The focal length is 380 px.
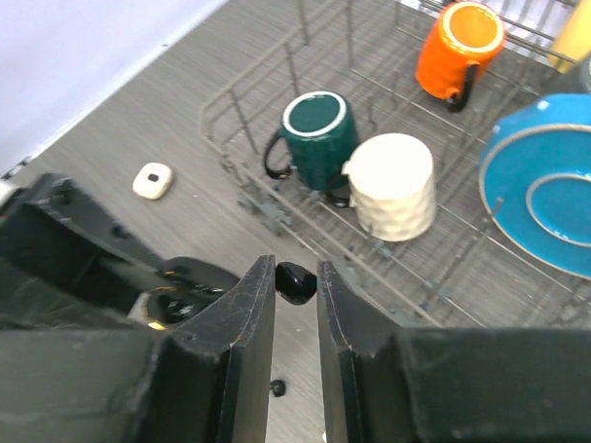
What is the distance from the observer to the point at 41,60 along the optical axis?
602 mm

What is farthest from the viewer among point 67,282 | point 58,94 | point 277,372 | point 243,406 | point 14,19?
point 58,94

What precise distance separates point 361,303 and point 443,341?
2.51 inches

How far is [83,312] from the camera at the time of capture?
0.19 meters

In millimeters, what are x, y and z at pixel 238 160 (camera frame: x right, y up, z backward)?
(-83, 89, -553)

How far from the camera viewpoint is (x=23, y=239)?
191mm

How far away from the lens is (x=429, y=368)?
3.2 centimetres

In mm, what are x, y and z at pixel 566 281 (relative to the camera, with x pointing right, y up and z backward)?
(303, -68, -417)

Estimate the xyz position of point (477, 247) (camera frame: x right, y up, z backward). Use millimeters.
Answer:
(218, -31, -450)

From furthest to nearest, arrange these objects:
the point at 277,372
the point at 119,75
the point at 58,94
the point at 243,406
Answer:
the point at 119,75 > the point at 58,94 > the point at 277,372 > the point at 243,406

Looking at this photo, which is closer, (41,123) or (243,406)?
(243,406)

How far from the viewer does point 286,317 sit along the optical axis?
44.9 cm

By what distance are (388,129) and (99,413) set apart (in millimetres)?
543

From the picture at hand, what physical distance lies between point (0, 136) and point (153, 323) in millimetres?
614

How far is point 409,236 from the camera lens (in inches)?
16.13

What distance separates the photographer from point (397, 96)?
55.2 cm

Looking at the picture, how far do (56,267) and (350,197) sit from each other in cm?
30.7

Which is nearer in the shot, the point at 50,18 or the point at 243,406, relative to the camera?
the point at 243,406

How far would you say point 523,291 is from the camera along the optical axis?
0.42 m

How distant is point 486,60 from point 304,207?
0.916 feet

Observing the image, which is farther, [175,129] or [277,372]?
[175,129]

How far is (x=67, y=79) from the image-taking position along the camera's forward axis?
2.119ft

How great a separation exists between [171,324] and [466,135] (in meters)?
0.46
